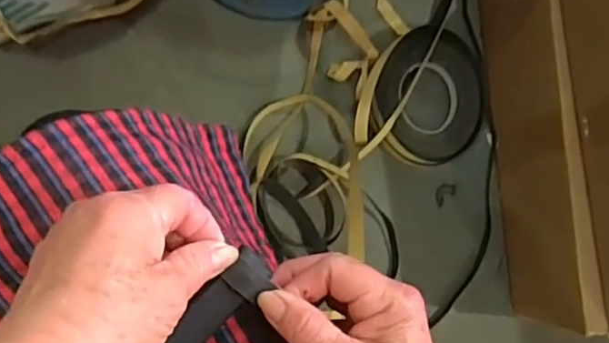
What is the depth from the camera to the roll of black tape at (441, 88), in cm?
74.6
